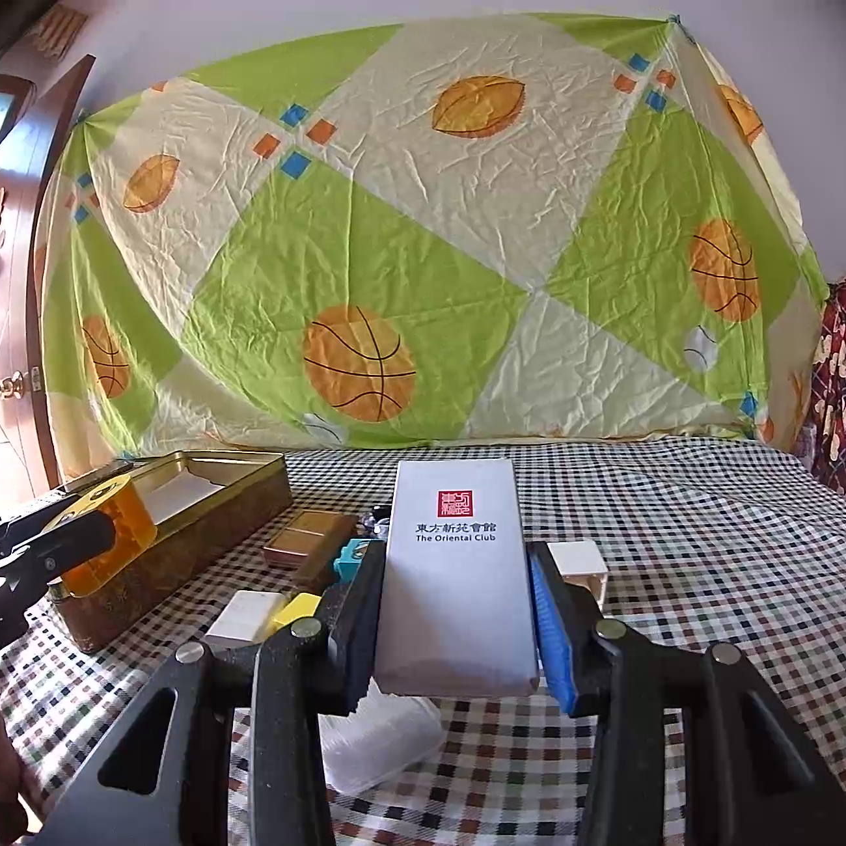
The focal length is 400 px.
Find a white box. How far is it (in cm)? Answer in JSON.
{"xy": [455, 624], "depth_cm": 9.4}
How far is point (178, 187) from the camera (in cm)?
43.0
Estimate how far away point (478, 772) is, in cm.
12.0
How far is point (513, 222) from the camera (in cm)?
45.8
